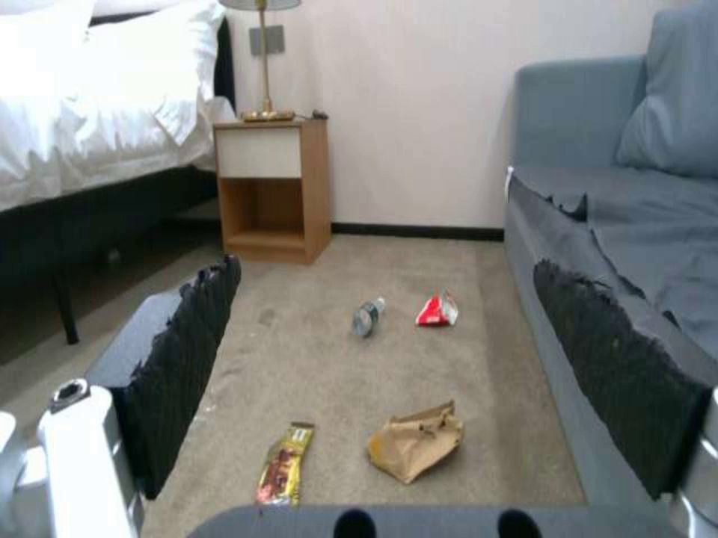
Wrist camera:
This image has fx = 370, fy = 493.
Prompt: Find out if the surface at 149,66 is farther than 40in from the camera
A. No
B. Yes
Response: B.

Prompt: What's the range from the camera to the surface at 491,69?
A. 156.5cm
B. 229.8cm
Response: A.

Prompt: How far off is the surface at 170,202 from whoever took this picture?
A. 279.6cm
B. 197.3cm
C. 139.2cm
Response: C.

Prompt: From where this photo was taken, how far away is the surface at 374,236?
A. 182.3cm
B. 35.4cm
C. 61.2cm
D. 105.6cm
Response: A.

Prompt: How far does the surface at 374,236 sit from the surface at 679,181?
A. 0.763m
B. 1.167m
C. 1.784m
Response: B.

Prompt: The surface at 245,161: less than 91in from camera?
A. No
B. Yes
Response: B.

